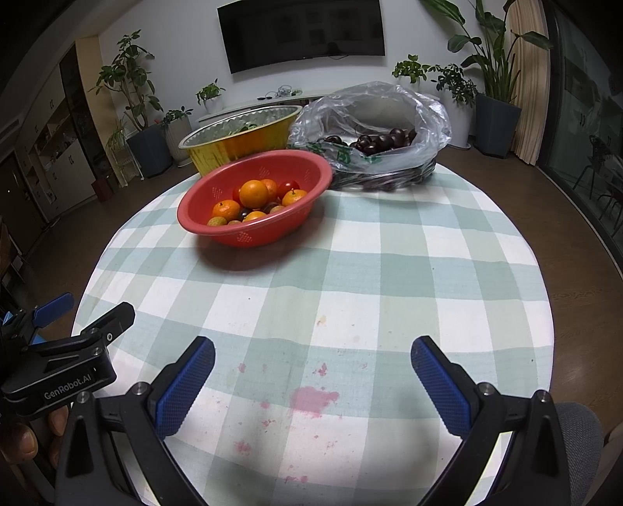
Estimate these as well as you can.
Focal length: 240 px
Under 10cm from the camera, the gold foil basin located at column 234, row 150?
no
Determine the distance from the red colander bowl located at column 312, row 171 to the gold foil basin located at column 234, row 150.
roughly 13.6cm
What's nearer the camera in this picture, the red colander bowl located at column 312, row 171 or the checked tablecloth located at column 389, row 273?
the checked tablecloth
